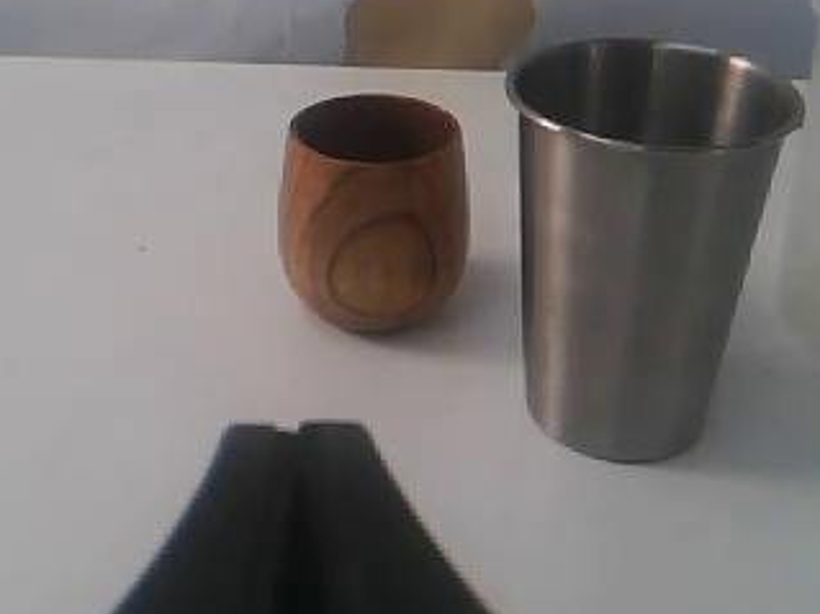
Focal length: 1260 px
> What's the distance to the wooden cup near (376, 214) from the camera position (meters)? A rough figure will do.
approximately 0.46 m
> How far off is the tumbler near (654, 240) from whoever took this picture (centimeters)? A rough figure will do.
approximately 38 cm
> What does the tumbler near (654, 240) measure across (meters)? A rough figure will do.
approximately 0.07 m
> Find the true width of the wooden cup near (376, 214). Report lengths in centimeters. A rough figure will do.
approximately 7 cm
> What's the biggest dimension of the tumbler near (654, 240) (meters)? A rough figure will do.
approximately 0.14 m
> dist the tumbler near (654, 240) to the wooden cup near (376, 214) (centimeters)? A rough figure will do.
approximately 11 cm
